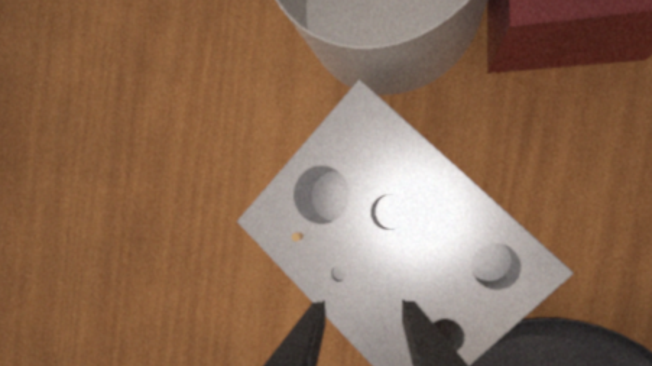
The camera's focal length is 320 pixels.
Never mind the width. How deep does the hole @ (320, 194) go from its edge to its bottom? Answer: 4 centimetres
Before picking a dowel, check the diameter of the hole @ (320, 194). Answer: 4 centimetres
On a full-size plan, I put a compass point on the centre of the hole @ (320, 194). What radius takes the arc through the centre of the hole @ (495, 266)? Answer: 12 centimetres
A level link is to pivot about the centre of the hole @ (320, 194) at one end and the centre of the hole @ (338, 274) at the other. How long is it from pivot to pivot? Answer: 5 centimetres
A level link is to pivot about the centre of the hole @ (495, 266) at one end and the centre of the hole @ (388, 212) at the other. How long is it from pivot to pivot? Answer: 7 centimetres
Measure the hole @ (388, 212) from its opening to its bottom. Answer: 3 centimetres
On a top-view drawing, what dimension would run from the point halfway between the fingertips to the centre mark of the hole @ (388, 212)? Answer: 4 centimetres
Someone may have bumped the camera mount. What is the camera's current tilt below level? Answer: 72°
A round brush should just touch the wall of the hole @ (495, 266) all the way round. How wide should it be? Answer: 3 centimetres
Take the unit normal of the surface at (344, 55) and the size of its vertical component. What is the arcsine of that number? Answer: 0°
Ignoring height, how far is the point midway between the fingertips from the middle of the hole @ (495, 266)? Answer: 7 centimetres
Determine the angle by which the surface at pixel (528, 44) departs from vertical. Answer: 0°
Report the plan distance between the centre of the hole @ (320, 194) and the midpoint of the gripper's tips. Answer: 7 centimetres
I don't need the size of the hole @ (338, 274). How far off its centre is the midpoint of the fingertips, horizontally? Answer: 3 centimetres
